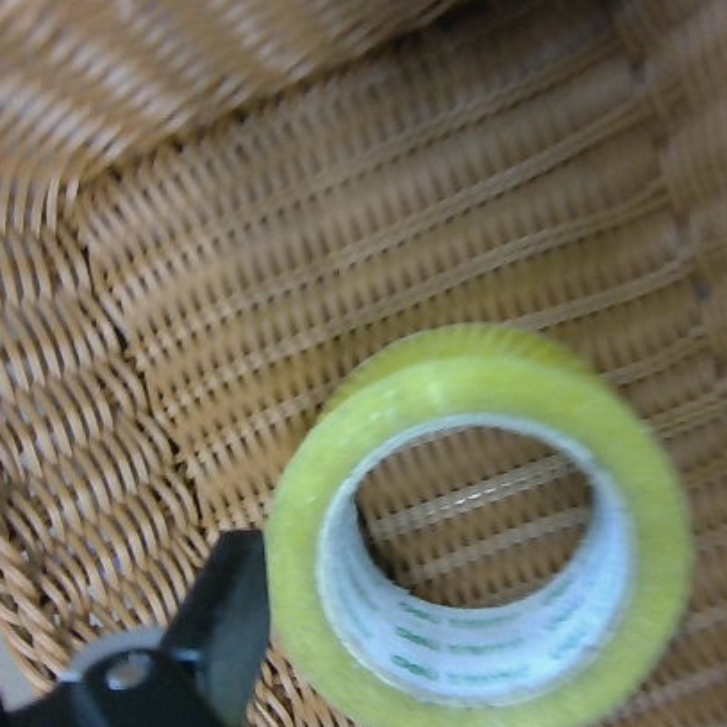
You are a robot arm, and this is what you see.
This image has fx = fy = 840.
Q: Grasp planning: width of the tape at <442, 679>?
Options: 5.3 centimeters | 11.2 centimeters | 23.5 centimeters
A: 11.2 centimeters
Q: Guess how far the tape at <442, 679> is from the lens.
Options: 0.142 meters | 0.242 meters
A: 0.242 meters
